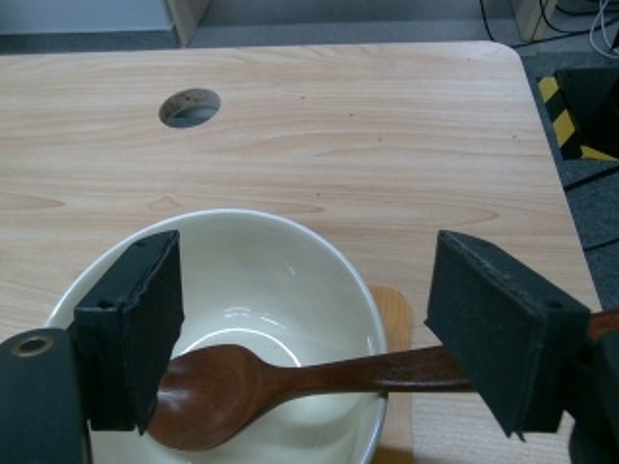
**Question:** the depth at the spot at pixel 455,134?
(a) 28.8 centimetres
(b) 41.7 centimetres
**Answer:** a

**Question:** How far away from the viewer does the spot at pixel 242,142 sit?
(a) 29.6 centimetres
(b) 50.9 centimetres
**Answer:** a

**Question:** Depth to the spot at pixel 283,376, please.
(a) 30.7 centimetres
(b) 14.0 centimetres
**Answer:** b

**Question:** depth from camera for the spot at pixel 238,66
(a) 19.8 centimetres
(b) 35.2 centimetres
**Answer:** b

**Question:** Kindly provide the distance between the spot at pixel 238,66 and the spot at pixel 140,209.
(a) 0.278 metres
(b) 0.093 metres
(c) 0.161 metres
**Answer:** c

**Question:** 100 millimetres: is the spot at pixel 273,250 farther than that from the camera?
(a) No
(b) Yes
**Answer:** b

